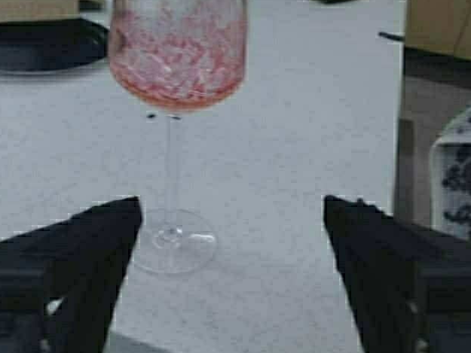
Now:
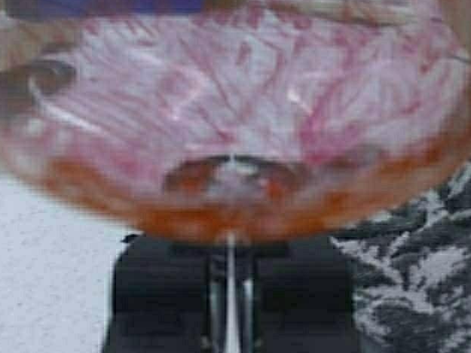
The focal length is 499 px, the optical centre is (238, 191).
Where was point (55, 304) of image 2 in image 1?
[126, 143]
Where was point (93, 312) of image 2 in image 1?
[144, 147]
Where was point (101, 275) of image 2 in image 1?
[145, 134]
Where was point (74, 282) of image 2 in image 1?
[133, 136]
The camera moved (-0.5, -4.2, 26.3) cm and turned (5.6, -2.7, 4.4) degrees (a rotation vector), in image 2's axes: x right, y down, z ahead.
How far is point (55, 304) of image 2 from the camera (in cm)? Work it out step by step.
Same point in image 1: (126, 143)
Lens distortion: small
With the camera's turn undone = (126, 143) rotated by (-5.6, 2.7, -4.4) degrees = (149, 200)
Shift in y = 200 - 304 = -104 px
Pixels from centre = 200 - 191 = 9 px
Depth = (focal length × move down - pixels from centre × move ahead) / shift = (499 × (-4.2) - 9 × 26.3) / (-104) = (-2095.8 - 236.7) / (-104) = -2332.5 / (-104) = 22.4 cm
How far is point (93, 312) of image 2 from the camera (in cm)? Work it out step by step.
Same point in image 1: (144, 147)
Lens distortion: small
With the camera's turn undone = (144, 147) rotated by (-5.6, 2.7, -4.4) degrees = (167, 202)
Shift in y = 202 - 312 = -110 px
Pixels from centre = 202 - 191 = 11 px
Depth = (focal length × move down - pixels from centre × move ahead) / shift = (499 × (-4.2) - 11 × 26.3) / (-110) = (-2095.8 - 289.3) / (-110) = -2385.1 / (-110) = 21.7 cm
